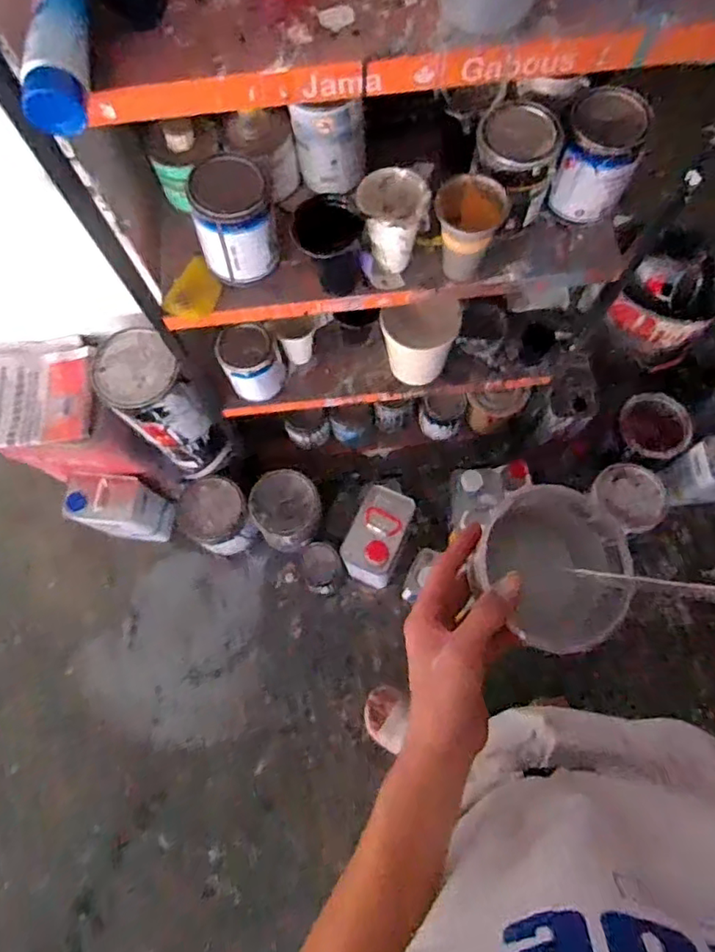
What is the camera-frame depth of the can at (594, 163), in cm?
77.7
